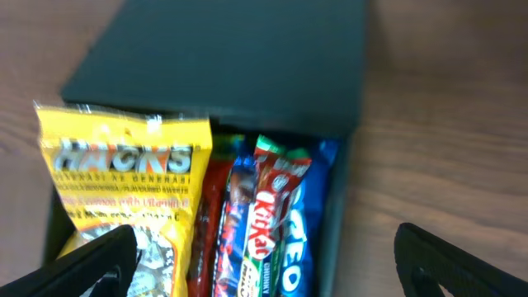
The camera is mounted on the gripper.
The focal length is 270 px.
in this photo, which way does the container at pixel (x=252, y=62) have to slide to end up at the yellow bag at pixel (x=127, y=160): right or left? left
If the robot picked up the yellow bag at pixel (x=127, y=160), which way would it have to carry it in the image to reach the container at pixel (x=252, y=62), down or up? up
